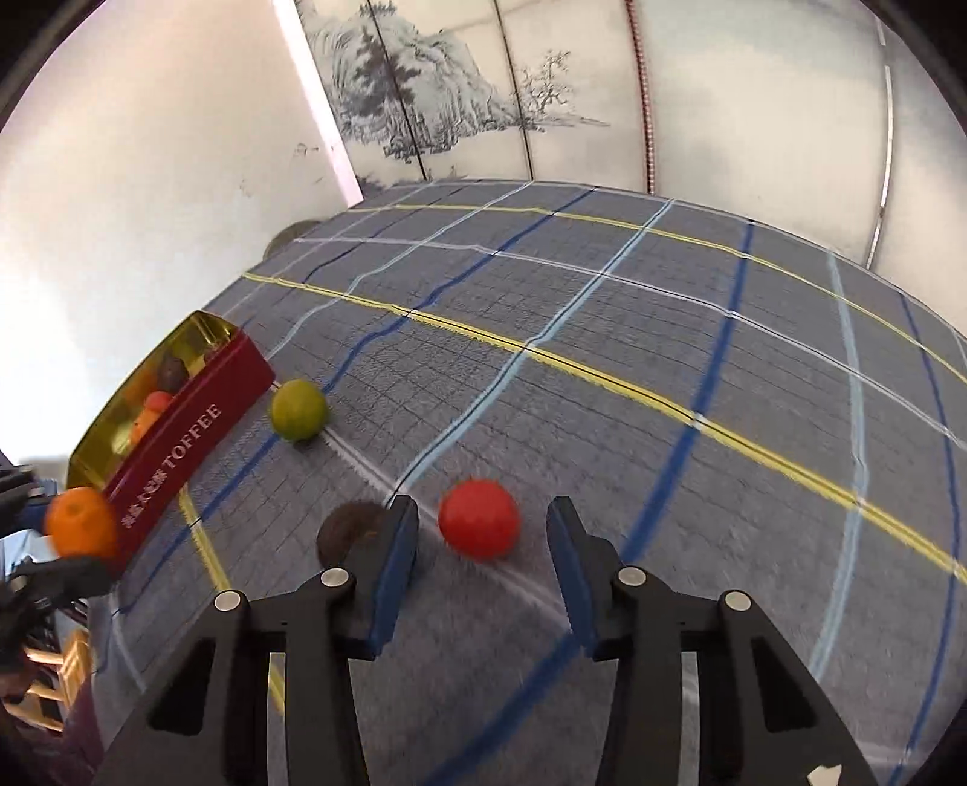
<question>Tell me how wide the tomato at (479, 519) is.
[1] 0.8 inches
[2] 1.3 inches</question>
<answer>[2]</answer>
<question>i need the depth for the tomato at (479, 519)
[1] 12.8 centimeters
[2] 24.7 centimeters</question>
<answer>[1]</answer>
